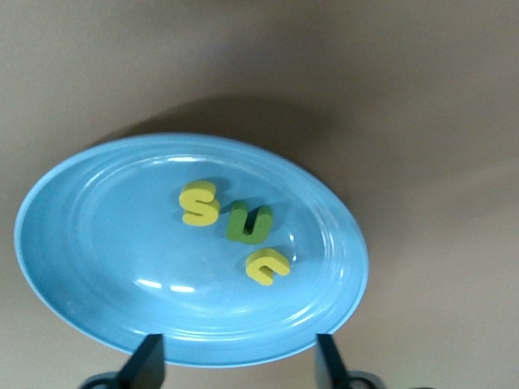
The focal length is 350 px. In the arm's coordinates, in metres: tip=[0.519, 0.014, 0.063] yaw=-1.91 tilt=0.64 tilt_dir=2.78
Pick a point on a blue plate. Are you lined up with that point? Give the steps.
Blue plate: at (91, 240)
Going straight down, the gripper lands at: (245, 257)
Offset right in the image ≈ -0.087 m
Offset up in the image ≈ 0.017 m
Image right, in the arm's axes = (cos(yaw), sin(yaw)) = (cos(-1.91), sin(-1.91)) = (-0.333, -0.943)
Image up, in the arm's axes = (-sin(yaw), cos(yaw)) = (0.943, -0.333)
Move = offset right * image right + offset up * image up = -0.087 * (-0.333, -0.943) + 0.017 * (0.943, -0.333) = (0.045, 0.076) m
New position = tip + move = (0.519, 0.014) + (0.045, 0.076) = (0.564, 0.090) m
Length of the move = sqrt(0.045^2 + 0.076^2) = 0.088 m
Lined up (within 0.02 m)? 0.088 >= 0.02, so no
